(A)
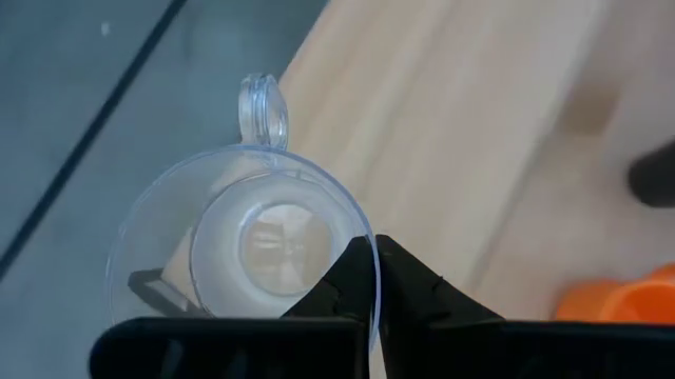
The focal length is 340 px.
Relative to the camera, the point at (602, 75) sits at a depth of 0.382 m.
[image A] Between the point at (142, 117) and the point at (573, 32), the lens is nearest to the point at (573, 32).
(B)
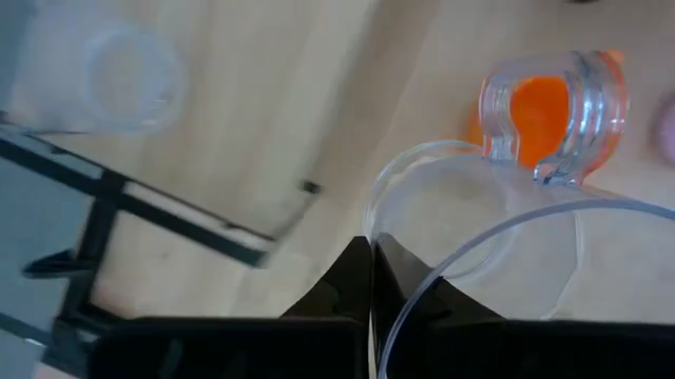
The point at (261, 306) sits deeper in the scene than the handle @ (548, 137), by 0.129 m.
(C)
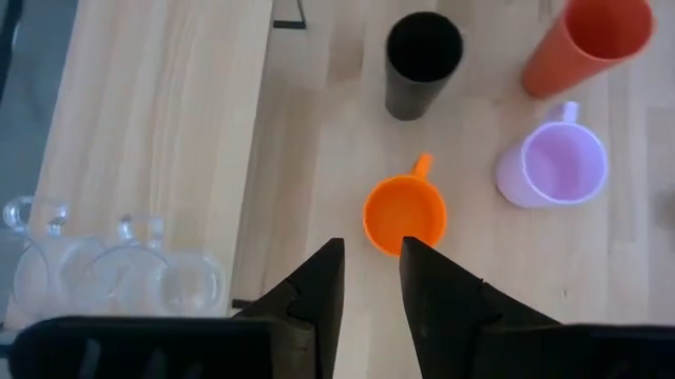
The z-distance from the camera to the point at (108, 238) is 0.308 m.
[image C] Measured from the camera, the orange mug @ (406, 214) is 0.409 m away.
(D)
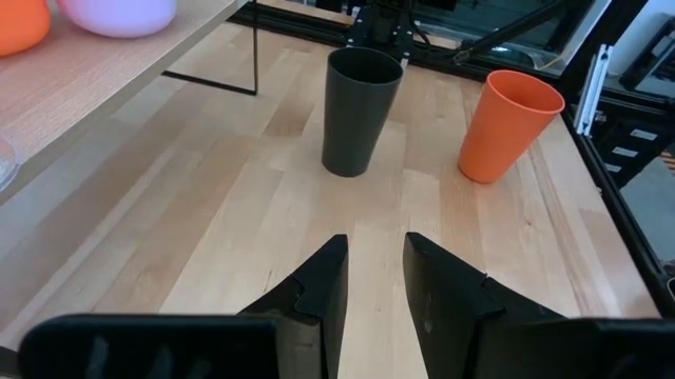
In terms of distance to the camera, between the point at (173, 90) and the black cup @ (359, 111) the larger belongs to the point at (173, 90).
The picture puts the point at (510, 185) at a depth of 0.458 m.
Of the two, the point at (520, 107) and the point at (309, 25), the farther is the point at (309, 25).
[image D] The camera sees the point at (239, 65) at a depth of 0.553 m.
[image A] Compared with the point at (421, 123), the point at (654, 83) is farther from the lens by 0.122 m.
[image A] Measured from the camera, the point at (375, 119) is 0.256 m away.
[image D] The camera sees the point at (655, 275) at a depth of 0.376 m.
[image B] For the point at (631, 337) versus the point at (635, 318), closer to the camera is the point at (631, 337).
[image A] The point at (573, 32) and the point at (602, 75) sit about 0.188 m from each other.
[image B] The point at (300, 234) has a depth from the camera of 0.371 m.
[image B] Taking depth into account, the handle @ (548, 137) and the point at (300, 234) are 0.248 m apart.
